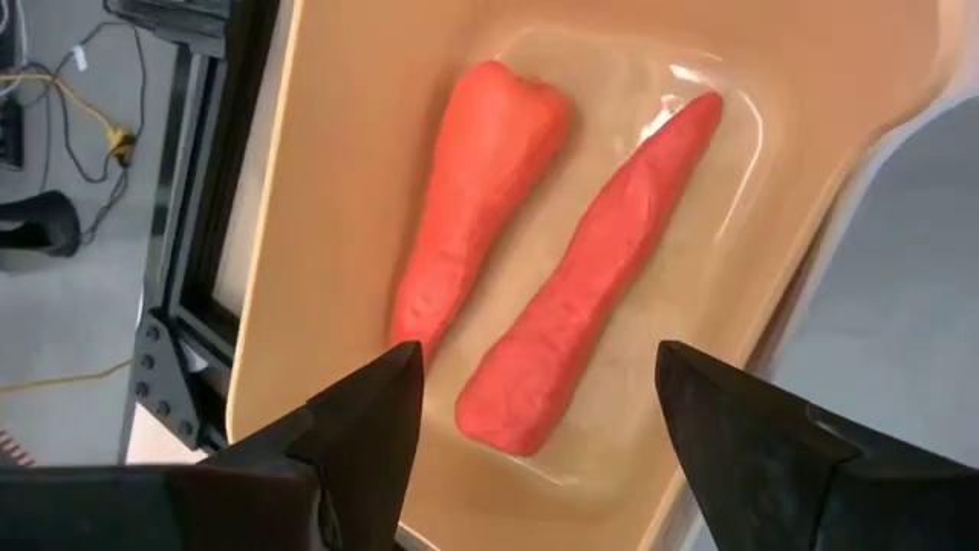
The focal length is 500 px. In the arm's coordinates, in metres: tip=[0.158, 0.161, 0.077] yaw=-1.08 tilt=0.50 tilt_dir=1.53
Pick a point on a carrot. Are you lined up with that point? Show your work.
Carrot: at (514, 398)
Where the gripper would land: (607, 318)
Error right in the image ≈ -0.029 m
Error up in the image ≈ -0.030 m
Image right, in the arm's axes = (cos(yaw), sin(yaw)) = (cos(-1.08), sin(-1.08)) = (0.471, -0.882)
Image up, in the arm's axes = (-sin(yaw), cos(yaw)) = (0.882, 0.471)
Move = error right × image right + error up × image up = -0.029 × (0.471, -0.882) + (-0.030) × (0.882, 0.471) = (-0.040, 0.011) m
Target = tip + move = (0.158, 0.161) + (-0.040, 0.011) = (0.118, 0.172) m
Distance to move = √((-0.040)² + 0.011²) = 0.041 m
Lined up (within 0.02 m)? 0.041 ≥ 0.02, so no
